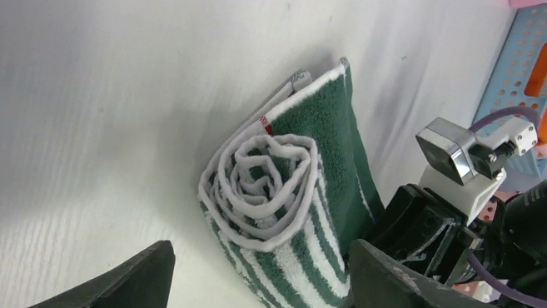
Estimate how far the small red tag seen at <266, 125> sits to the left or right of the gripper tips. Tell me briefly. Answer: Estimate: 0.3 centimetres to the right.
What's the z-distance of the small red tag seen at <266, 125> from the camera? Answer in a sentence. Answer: It's about 20.9 centimetres away.
